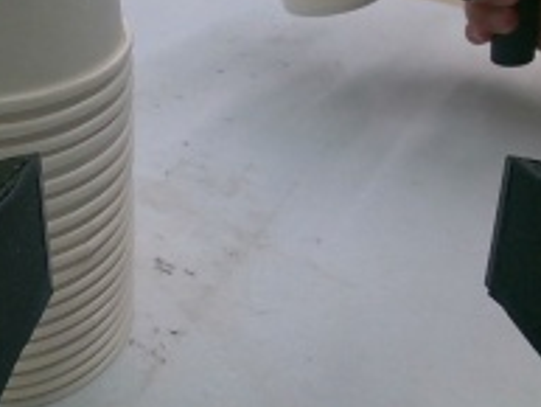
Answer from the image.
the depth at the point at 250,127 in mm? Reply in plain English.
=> It's about 303 mm away.
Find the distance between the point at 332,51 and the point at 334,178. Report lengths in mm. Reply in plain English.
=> It comes to 146 mm.
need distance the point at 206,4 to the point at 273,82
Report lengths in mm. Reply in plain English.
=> It's about 129 mm.
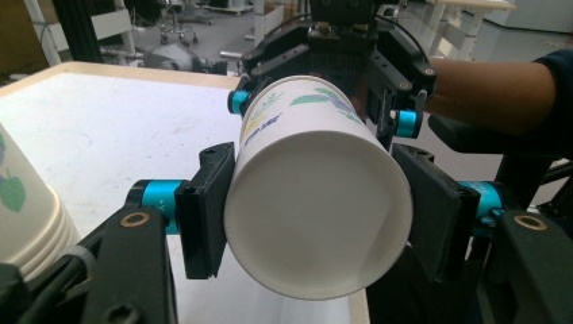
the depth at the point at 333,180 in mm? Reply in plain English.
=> It's about 80 mm away.
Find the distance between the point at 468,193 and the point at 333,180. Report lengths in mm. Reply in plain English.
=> It comes to 33 mm.
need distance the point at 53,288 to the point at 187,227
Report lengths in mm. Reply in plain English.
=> It's about 29 mm.
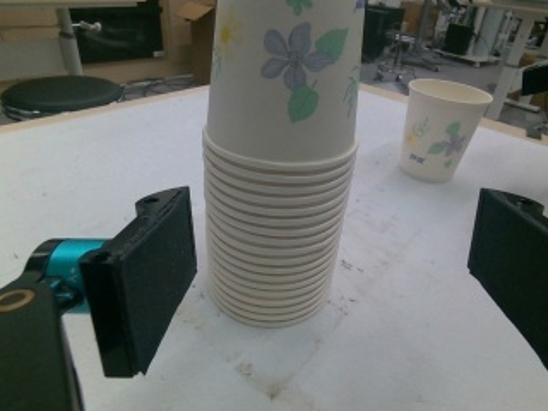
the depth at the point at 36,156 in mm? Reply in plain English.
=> It's about 337 mm away.
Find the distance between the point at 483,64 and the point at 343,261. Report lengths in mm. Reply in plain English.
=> It comes to 4840 mm.
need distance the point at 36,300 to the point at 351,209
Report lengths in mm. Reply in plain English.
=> It's about 252 mm.
